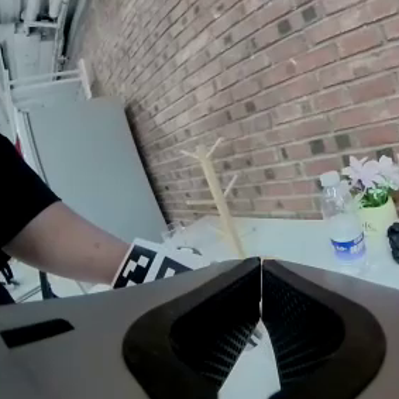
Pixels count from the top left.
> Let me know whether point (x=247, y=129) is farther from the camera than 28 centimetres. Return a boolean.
true
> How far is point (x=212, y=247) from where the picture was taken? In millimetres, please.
760 millimetres
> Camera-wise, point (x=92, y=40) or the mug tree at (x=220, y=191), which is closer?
the mug tree at (x=220, y=191)
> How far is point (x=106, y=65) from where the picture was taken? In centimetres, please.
132.4 centimetres
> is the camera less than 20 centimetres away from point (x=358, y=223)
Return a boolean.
false
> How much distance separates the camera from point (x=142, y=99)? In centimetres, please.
110.7 centimetres
